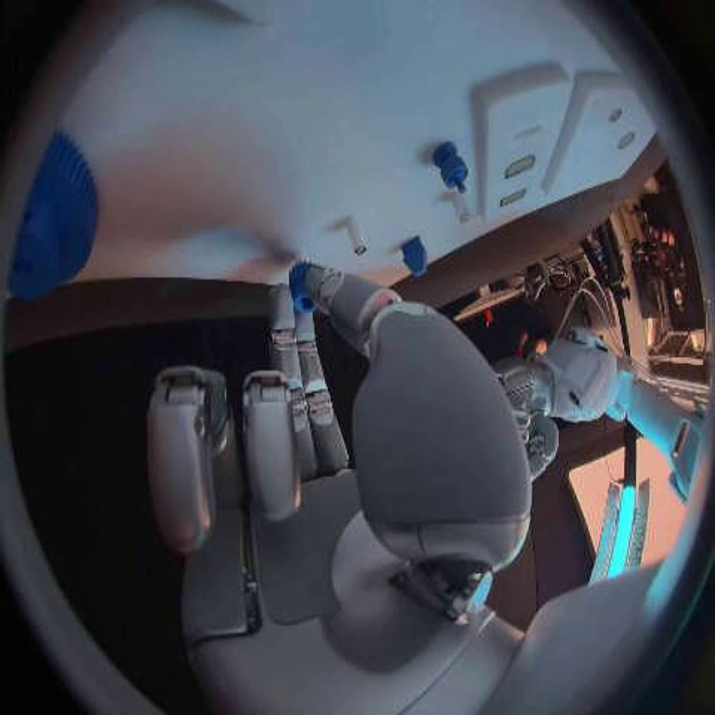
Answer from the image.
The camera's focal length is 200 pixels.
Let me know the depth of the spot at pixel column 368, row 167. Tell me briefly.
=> About 8.4cm.
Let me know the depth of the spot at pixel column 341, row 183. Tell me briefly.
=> About 8.9cm.
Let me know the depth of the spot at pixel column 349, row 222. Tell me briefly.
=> About 12.0cm.
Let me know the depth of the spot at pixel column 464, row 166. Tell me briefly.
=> About 7.6cm.
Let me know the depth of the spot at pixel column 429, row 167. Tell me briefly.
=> About 9.0cm.
